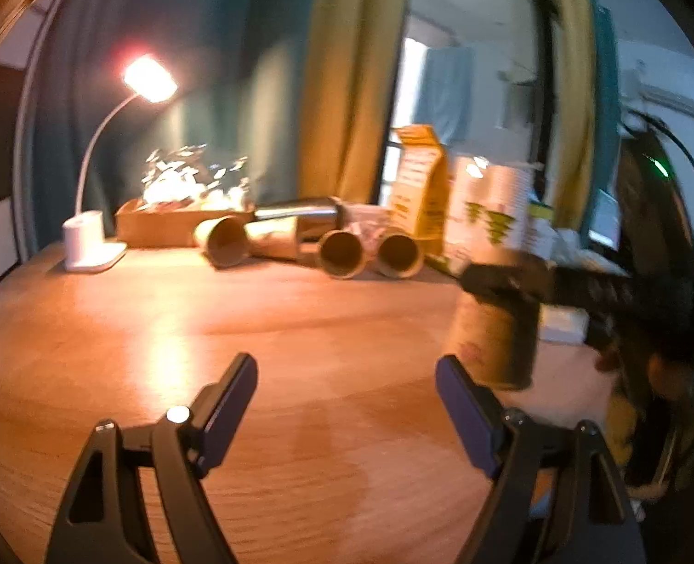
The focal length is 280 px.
Q1. The spot at pixel 512,169 is how far from the camera (centimeters)? No need to be exact. Format: JSON
A1. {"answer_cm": 36}

Q2. Please tell me the depth of the spot at pixel 162,273 as seen from the camera. Measure in centimeters. No need to be exact. Format: JSON
A2. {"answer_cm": 33}

Q3. Could you estimate how far the spot at pixel 189,377 is from the camera (centimeters)? No need to be exact. Format: JSON
A3. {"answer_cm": 19}

Q4. I wonder if the spot at pixel 145,304 is further away from the camera than the spot at pixel 193,384. Format: JSON
A4. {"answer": true}

Q5. I'm trying to tell which is farther from the camera, the spot at pixel 110,333 or the spot at pixel 373,182. Format: JSON
A5. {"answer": "spot at pixel 373,182"}

Q6. Can you measure the spot at pixel 189,377 to the spot at pixel 145,304 (centimeters)? No need to be exact. Format: JSON
A6. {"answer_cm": 14}

